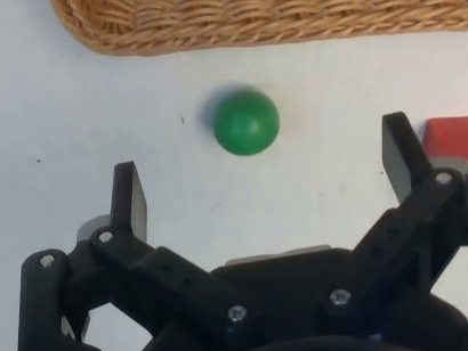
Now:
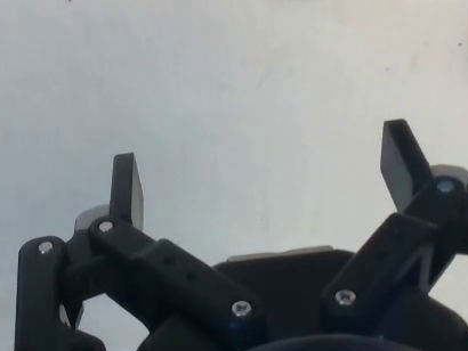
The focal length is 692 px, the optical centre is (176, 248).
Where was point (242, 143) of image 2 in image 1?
[202, 257]
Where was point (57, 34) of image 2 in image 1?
[30, 187]
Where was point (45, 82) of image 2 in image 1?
[23, 223]
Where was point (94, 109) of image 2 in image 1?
[68, 240]
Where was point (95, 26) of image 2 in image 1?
[62, 179]
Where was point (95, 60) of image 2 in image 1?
[65, 204]
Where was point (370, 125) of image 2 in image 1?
[312, 237]
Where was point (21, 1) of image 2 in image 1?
out of view
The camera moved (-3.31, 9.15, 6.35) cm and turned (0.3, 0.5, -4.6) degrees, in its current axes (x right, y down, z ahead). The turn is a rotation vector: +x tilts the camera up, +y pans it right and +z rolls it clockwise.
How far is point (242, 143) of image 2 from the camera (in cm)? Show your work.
In image 1: (202, 257)
Lens distortion: small
With the camera's turn undone = (202, 257) rotated by (-0.3, -0.5, 4.6) degrees = (195, 262)
Disparity in y = 262 − 143 = 119 px
Pixels from centre = 262 − 248 = 14 px
Depth = (focal length × move down − pixels from centre × move ahead) ÷ disparity = (692 × 9.15 − 14 × 6.35) ÷ 119 = (6331.8 − 88.9) ÷ 119 = 6242.9 ÷ 119 = 52.5 cm
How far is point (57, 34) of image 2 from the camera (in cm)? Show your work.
In image 1: (30, 187)
Lens distortion: small
With the camera's turn undone = (30, 187) rotated by (-0.3, -0.5, 4.6) degrees = (29, 179)
Disparity in y = 179 − 34 = 145 px
Pixels from centre = 179 − 248 = -69 px
Depth = (focal length × move down − pixels from centre × move ahead) ÷ disparity = (692 × 9.15 − (-69) × 6.35) ÷ 145 = (6331.8 − (-438.15)) ÷ 145 = 6769.95 ÷ 145 = 46.7 cm
